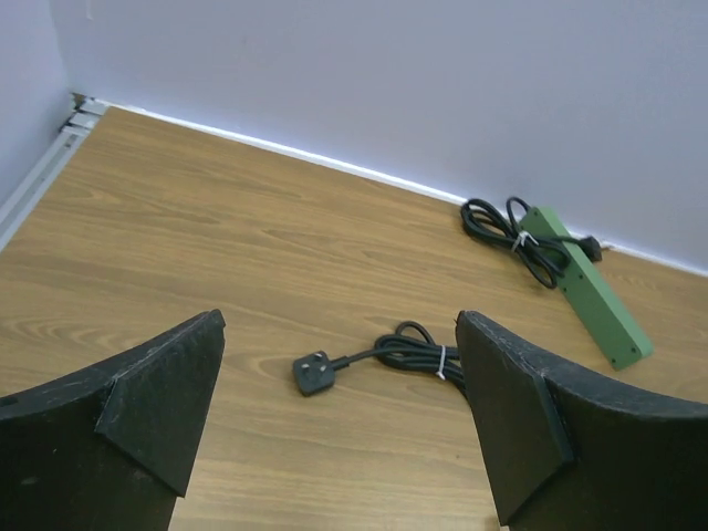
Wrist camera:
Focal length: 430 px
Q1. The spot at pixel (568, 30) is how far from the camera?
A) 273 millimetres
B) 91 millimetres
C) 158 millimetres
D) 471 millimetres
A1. D)

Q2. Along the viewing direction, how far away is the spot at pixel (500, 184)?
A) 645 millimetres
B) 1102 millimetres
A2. A)

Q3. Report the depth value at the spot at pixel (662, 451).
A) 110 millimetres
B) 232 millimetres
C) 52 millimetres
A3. C)

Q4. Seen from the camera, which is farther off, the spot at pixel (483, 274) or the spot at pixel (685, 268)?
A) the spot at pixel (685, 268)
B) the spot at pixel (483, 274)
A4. A)

